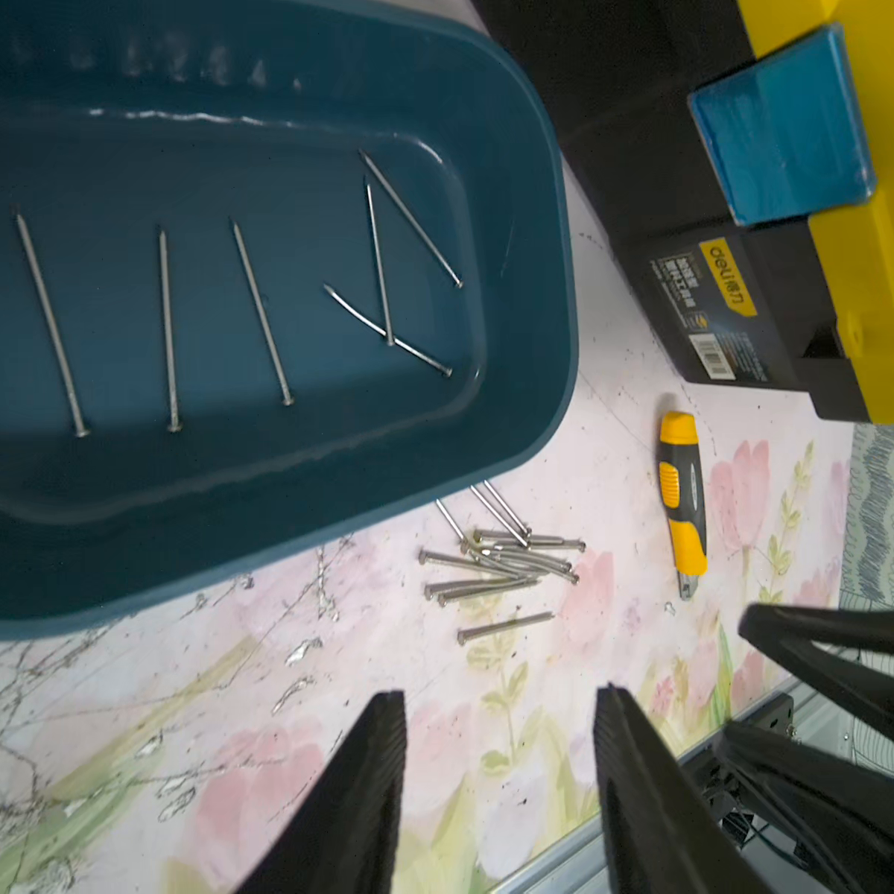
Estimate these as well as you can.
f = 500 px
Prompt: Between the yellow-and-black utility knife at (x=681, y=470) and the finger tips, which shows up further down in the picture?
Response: The finger tips.

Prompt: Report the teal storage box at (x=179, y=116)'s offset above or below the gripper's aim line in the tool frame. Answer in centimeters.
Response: 10.3 centimeters up.

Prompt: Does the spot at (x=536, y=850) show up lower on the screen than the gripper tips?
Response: Yes.

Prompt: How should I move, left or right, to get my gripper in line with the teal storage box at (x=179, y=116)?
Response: Left.

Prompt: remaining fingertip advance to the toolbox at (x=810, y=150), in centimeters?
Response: Around 16.7 centimeters.

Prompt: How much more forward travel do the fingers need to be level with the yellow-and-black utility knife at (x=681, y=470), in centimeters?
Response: Around 26.3 centimeters.

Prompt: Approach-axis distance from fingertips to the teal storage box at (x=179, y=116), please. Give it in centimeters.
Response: Around 15.8 centimeters.

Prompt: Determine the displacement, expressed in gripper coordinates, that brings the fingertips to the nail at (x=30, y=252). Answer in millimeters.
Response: 159 millimeters left; 63 millimeters up; 116 millimeters forward.

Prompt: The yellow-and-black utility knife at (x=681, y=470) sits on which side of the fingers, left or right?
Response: Right.

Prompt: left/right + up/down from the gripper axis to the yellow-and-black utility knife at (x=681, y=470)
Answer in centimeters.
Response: 13.7 centimeters right; 10.4 centimeters down.

